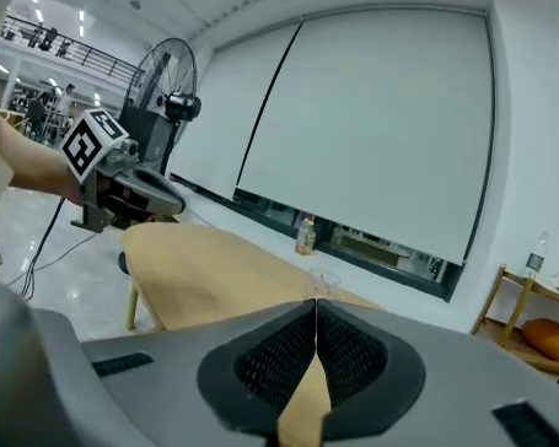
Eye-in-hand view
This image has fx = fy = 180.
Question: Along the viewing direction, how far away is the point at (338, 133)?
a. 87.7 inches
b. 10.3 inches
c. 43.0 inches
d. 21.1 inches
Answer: c

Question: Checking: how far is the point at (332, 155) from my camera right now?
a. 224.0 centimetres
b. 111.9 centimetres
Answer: b

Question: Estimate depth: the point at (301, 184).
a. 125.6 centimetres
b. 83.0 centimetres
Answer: a

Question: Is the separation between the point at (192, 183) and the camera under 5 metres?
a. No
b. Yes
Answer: b

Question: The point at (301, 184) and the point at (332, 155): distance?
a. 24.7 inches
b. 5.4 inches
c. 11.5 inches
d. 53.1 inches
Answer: c

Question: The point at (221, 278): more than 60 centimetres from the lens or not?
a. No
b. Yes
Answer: a

